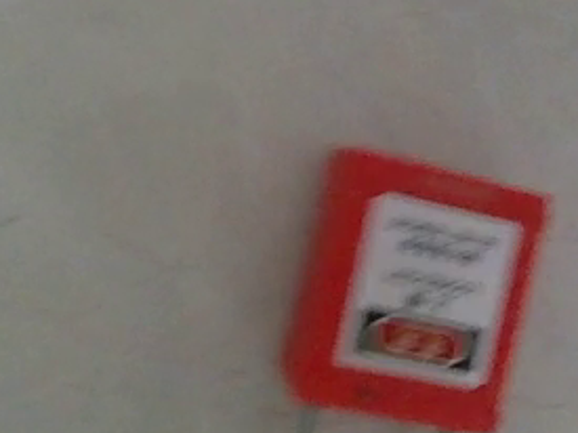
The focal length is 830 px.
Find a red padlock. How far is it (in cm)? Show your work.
Pixel: (402, 333)
Edge pixels: (284, 366), (499, 417)
Size in pixels = √((499 - 284)² + (417 - 366)²) = 221 px
Real size ≈ 4.0 cm
Distance from the camera = focal length × real size / size in pixels = 830 × 4.0 / 221 = 15.0 cm
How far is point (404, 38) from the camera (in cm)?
16.2
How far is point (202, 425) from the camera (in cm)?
15.7
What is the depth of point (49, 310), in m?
0.150
